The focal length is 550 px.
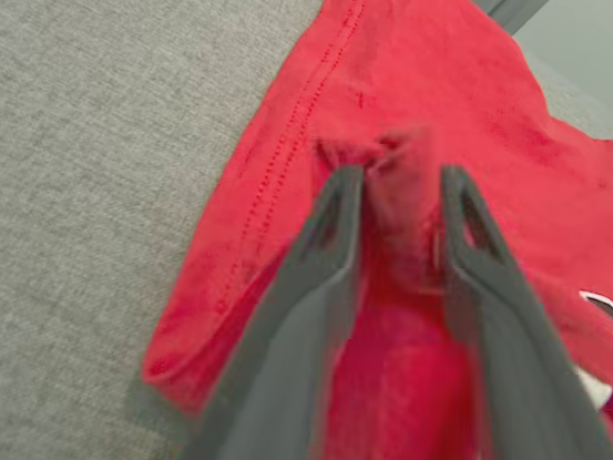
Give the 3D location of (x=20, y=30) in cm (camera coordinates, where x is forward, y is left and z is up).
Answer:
(15.3, 7.9, 5.5)

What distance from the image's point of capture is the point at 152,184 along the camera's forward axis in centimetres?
14.9

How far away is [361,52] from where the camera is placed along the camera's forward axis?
199 millimetres

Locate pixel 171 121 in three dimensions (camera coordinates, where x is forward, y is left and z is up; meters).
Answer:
(0.161, 0.039, 0.032)

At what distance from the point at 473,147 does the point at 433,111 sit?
22 millimetres

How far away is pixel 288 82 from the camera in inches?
7.18

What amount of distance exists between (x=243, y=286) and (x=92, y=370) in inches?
1.40

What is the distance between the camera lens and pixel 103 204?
0.141 meters

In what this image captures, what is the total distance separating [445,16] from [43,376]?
193 millimetres

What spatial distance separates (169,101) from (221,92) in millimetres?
18

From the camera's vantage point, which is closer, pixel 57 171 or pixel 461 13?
pixel 57 171

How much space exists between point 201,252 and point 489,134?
0.132 meters

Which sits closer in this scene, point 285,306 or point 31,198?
point 285,306

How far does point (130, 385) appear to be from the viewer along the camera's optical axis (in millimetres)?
127

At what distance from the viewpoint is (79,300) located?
130 millimetres

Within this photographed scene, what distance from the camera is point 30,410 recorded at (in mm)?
118

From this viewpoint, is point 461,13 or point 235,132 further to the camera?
point 461,13

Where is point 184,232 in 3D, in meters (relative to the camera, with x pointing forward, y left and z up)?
(0.147, 0.031, 0.000)

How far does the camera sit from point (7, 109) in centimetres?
14.2

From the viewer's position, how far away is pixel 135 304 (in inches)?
5.31

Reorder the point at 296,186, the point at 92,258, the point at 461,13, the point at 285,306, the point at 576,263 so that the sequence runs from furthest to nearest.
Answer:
the point at 461,13 → the point at 576,263 → the point at 296,186 → the point at 92,258 → the point at 285,306

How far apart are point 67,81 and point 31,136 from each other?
2.1 cm

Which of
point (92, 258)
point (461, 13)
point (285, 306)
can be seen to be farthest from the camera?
point (461, 13)
